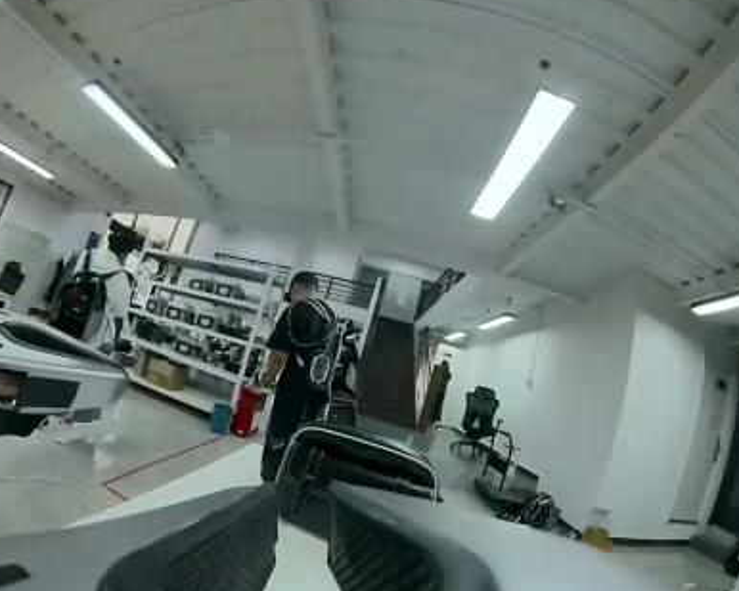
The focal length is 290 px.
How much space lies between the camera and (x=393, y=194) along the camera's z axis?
3.083 m

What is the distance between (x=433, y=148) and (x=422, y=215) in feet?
3.384

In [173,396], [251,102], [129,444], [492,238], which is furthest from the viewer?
[492,238]

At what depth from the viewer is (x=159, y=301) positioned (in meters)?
3.088

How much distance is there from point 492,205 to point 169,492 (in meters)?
2.478

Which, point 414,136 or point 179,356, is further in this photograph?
point 179,356

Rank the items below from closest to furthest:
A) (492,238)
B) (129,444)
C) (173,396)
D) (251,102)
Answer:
(129,444)
(251,102)
(173,396)
(492,238)

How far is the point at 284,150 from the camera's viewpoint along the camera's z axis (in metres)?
2.655

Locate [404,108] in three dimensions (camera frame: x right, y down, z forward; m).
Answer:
(0.297, -1.365, 2.023)

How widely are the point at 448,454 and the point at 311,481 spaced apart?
179.03 inches

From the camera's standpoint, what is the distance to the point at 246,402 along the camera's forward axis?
8.826 ft

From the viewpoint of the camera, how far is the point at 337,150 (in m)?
2.318

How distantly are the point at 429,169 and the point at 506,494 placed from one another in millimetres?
3288

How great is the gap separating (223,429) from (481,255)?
144.47 inches

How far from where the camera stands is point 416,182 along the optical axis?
283.0 cm

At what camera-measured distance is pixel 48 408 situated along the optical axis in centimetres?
9.9

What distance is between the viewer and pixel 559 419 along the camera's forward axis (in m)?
3.170

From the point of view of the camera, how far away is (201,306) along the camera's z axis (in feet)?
10.569

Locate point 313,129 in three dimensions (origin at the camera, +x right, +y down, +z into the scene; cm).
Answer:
(-43.3, -146.1, 237.8)

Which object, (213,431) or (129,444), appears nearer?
(129,444)

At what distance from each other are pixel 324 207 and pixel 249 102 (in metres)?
1.614

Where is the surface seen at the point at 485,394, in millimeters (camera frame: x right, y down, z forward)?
(1768, 1415, 4121)

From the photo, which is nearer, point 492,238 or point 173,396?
point 173,396
